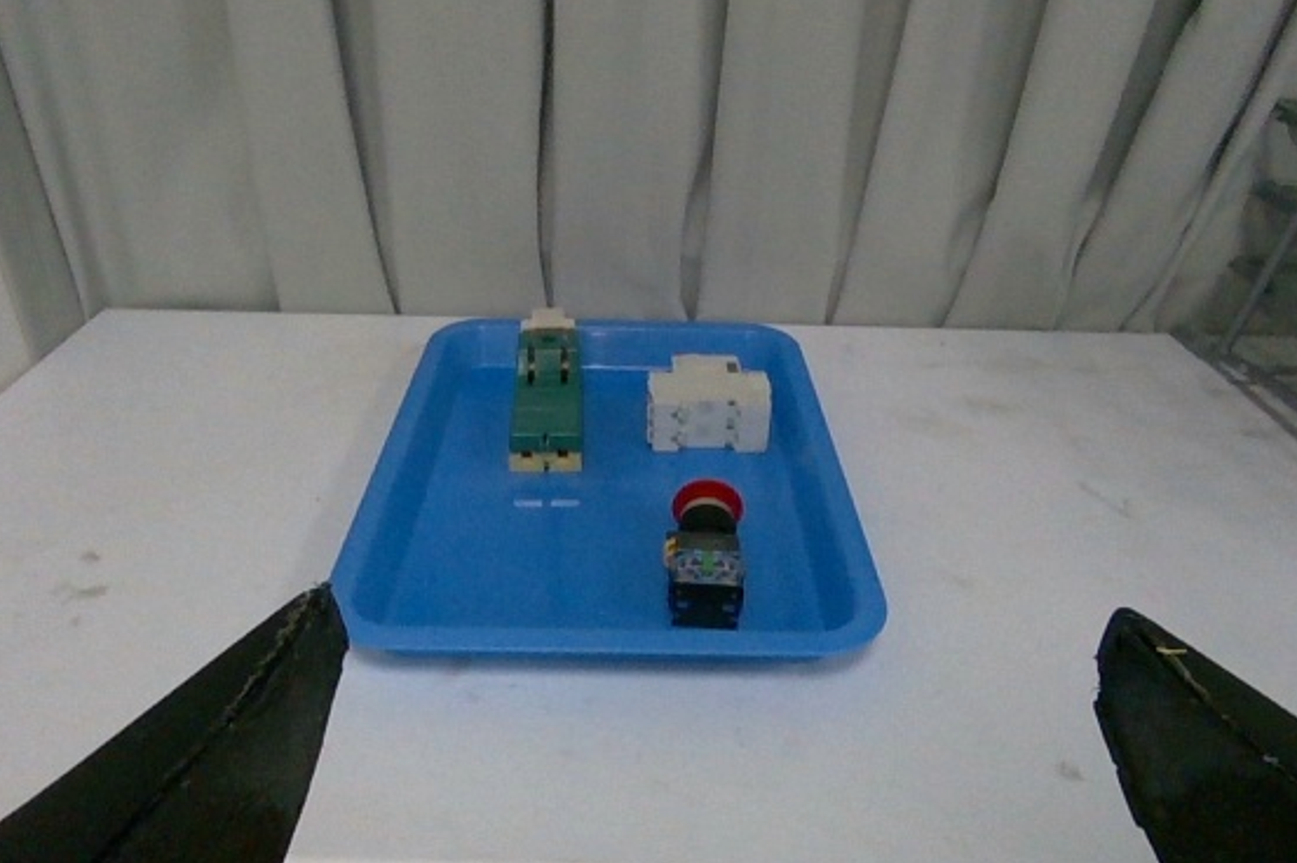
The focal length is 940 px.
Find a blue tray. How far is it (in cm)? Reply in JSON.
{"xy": [472, 554], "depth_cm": 51.3}
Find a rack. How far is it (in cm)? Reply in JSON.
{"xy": [1295, 343], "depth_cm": 66.7}
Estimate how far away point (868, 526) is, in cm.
55.1
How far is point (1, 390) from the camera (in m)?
0.66
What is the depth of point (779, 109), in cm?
65.2
